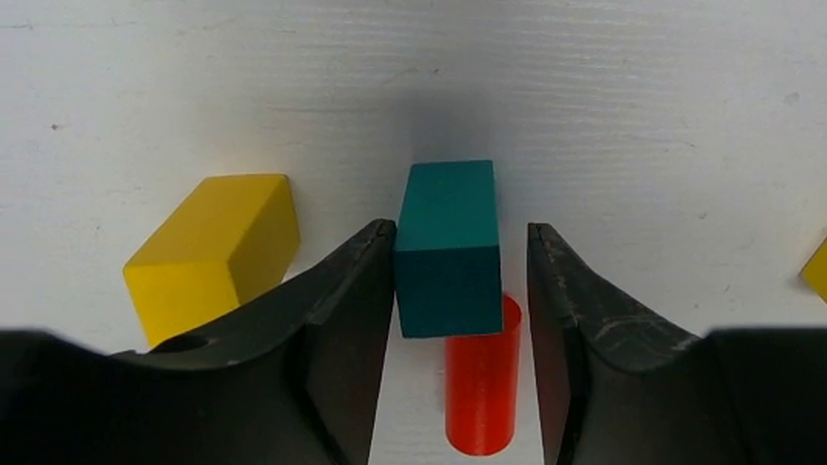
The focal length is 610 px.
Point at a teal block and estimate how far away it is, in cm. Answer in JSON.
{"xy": [448, 247], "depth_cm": 13.7}
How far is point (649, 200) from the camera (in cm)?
18.8
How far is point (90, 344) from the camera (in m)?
0.206
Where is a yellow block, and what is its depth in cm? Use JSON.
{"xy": [216, 251], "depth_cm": 14.0}
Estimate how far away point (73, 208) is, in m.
0.184
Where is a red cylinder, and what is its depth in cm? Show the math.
Position in the image: (481, 401)
Opposite edges: (444, 372), (516, 376)
Size in the image = √((516 − 444)² + (376 − 372)²) = 72 px
True size ≈ 2.3 cm
Distance from the camera = focal length × true size / size in the image = 610 × 2.3 / 72 = 19.5 cm
